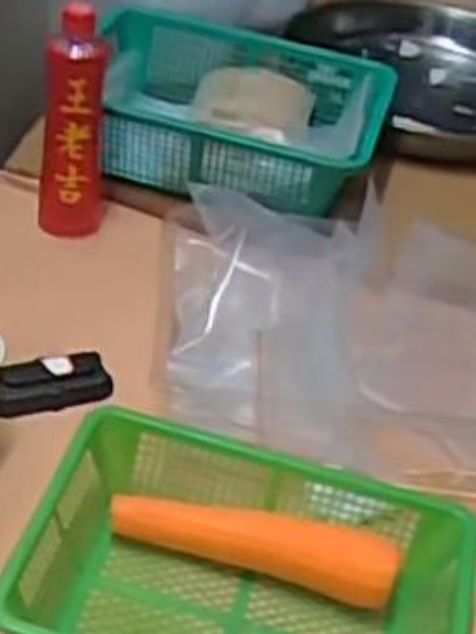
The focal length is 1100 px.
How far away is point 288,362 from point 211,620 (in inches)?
7.84

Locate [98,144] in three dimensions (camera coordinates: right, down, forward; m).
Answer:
(-0.138, -0.169, 1.108)

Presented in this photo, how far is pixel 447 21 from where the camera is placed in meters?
1.586

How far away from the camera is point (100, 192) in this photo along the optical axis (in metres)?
1.164

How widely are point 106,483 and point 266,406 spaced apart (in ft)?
0.451

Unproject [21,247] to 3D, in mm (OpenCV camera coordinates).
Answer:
(-229, -73, 1166)

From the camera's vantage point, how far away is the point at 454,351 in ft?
3.386

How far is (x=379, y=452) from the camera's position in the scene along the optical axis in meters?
0.880

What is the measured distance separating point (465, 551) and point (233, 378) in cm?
21.1

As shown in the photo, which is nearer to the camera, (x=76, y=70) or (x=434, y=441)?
(x=434, y=441)

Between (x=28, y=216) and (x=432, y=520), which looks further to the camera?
(x=28, y=216)

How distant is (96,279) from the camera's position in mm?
1186

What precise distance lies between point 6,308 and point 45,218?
127 mm

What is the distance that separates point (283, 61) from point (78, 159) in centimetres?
32.2

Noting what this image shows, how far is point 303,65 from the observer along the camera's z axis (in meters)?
1.288

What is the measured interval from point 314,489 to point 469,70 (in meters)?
0.909

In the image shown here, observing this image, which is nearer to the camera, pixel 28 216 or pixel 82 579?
pixel 82 579

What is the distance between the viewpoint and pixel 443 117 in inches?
56.36

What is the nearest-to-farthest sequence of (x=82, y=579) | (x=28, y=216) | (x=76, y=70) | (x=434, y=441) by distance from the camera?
(x=82, y=579)
(x=434, y=441)
(x=76, y=70)
(x=28, y=216)

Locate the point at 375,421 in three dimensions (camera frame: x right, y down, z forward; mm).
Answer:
(104, 80, 843)

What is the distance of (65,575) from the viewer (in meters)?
0.754

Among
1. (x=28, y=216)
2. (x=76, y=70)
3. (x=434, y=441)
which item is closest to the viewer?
(x=434, y=441)

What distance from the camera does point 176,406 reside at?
86.7 cm
